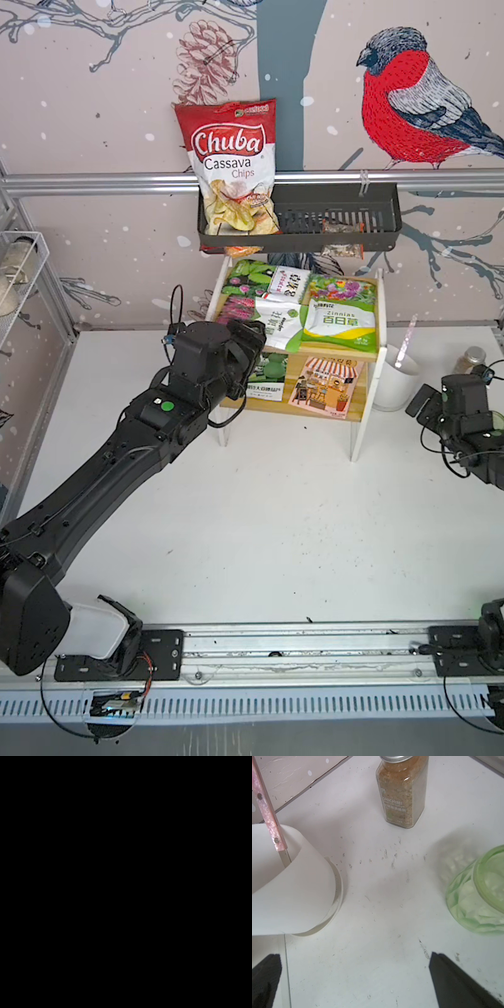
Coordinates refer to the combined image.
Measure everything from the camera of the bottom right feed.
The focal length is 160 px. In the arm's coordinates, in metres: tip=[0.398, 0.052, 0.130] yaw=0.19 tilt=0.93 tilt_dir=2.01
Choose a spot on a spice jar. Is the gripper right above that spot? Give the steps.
Spice jar: pixel (402, 784)
Where the gripper would land: (385, 954)
Error right in the picture ≈ 0.044 m
Error up in the picture ≈ 0.166 m
Picture right, in the arm's axes = (cos(yaw), sin(yaw)) = (cos(0.19), sin(0.19)) = (0.982, 0.189)
Picture up, in the arm's axes = (-sin(yaw), cos(yaw)) = (-0.189, 0.982)
Move = error right * picture right + error up * picture up = 0.044 * (0.982, 0.189) + 0.166 * (-0.189, 0.982) = (0.012, 0.171) m
Goal = tip + move = (0.398, 0.052) + (0.012, 0.171) = (0.410, 0.223) m
Length of the move = sqrt(0.012^2 + 0.171^2) = 0.171 m
Lined up (within 0.02 m)? 0.171 >= 0.02, so no
